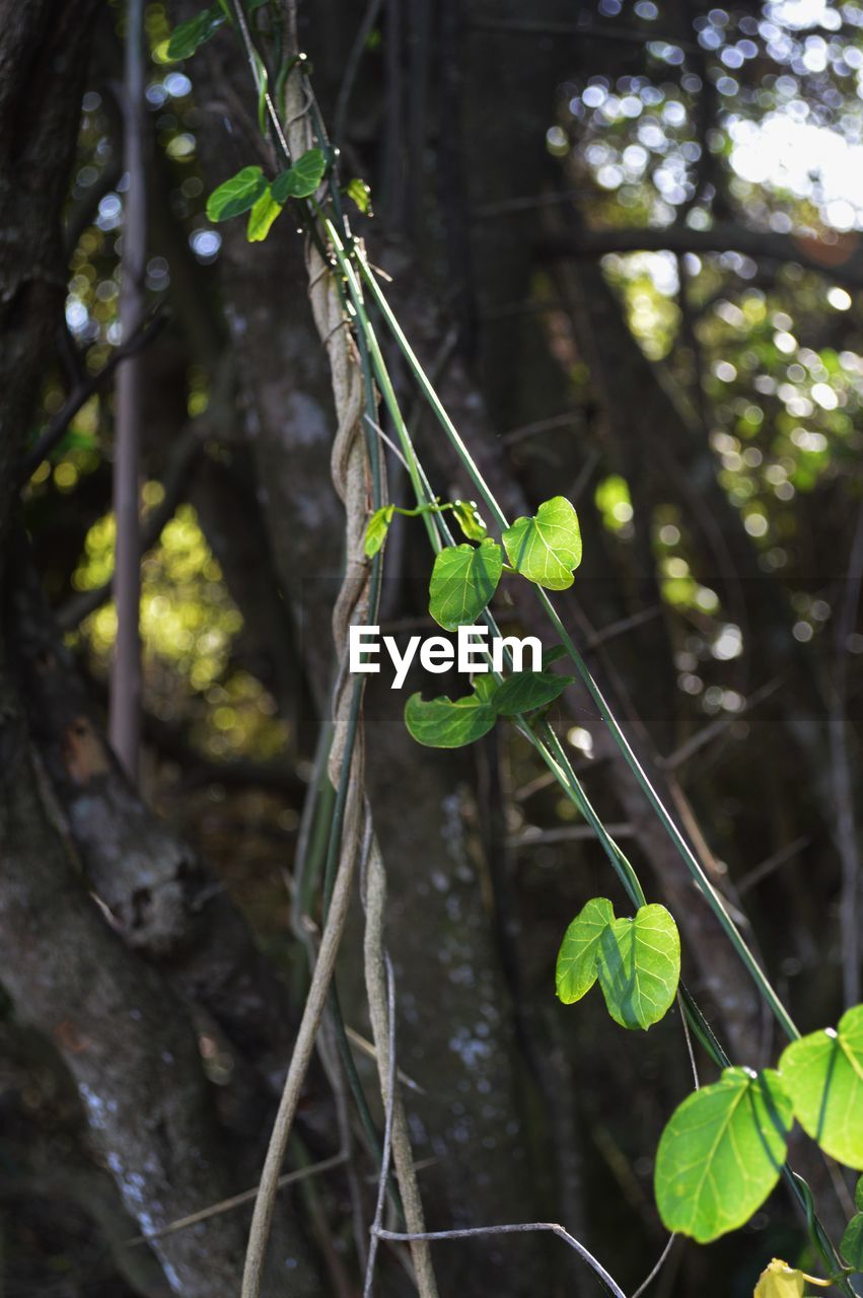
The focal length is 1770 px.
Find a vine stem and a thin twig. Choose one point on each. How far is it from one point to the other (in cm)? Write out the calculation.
Vine stem: at (585, 676), depth ≈ 67.0 cm
Thin twig: at (87, 394), depth ≈ 109.8 cm
Gap in the image plane ≈ 31.9 cm
Depth gap = 109.8 - 67.0 = 42.8 cm
Total distance = √(gap in the image plane² + depth gap²) = √(31.9² + 42.8²) = 53.4 cm
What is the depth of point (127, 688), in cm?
117.7
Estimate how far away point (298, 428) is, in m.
1.250
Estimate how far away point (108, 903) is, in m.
1.037
